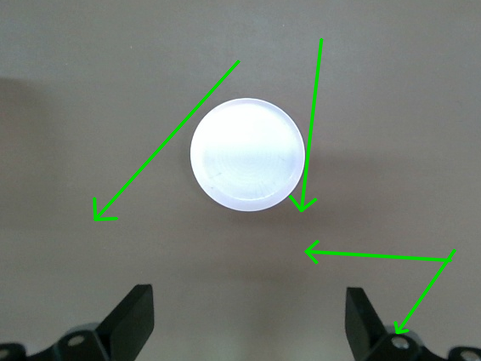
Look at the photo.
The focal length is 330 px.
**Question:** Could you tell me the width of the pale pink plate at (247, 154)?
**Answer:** 7.3 in or so.

